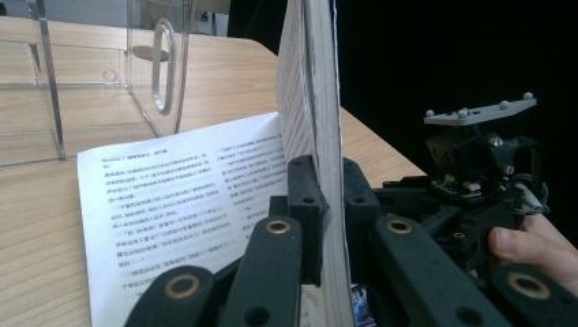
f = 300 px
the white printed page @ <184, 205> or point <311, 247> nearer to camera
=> Point <311, 247>
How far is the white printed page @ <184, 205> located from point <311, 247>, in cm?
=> ~17.1 centimeters
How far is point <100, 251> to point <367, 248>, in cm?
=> ~18.6 centimeters
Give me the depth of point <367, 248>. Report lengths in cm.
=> ~7.9 centimeters
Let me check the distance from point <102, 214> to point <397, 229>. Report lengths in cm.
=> ~20.8 centimeters
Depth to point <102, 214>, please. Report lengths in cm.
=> ~20.6 centimeters
